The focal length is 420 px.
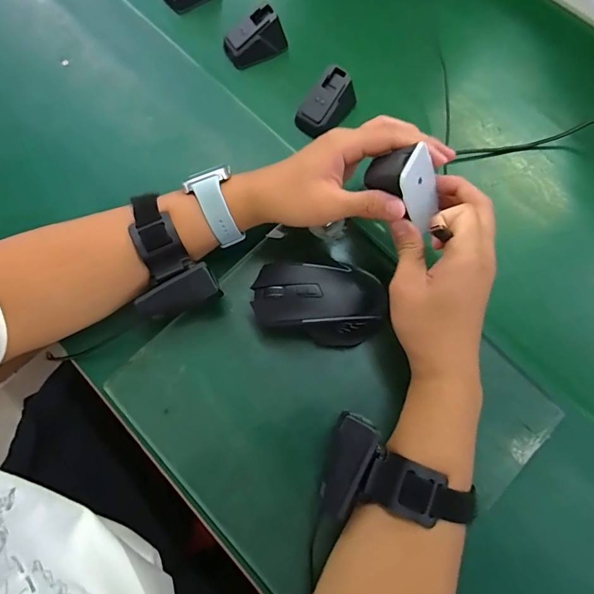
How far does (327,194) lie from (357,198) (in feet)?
0.08

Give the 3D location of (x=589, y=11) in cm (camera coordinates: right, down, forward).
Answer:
(36.0, -35.2, 51.3)

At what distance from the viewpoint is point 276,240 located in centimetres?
40.1

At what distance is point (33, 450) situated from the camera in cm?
49.8

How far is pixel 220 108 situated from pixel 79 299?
0.25 m

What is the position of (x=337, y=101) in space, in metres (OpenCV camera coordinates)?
(0.042, -0.204, 0.435)

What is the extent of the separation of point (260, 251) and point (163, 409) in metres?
0.17

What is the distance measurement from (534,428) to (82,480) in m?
0.52

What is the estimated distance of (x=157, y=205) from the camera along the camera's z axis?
13.66 inches

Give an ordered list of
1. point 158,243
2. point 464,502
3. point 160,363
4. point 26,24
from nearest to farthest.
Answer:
point 464,502 < point 158,243 < point 160,363 < point 26,24

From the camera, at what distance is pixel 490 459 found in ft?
1.16

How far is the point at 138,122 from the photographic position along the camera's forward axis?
0.45 m

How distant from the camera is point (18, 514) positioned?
31.9cm

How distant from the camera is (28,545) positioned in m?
0.33

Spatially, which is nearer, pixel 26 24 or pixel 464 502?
pixel 464 502

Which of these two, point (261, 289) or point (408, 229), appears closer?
point (408, 229)

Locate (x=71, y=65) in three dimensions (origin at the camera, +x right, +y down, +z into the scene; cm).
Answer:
(-25.8, -26.5, 47.6)

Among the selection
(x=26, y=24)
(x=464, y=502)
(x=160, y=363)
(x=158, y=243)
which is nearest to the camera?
(x=464, y=502)

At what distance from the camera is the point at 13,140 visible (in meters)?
0.45

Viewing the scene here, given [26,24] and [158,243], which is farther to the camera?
[26,24]

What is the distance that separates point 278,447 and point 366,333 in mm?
123

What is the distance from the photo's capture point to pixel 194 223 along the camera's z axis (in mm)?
355

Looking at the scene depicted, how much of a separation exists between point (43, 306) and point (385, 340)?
29.9cm
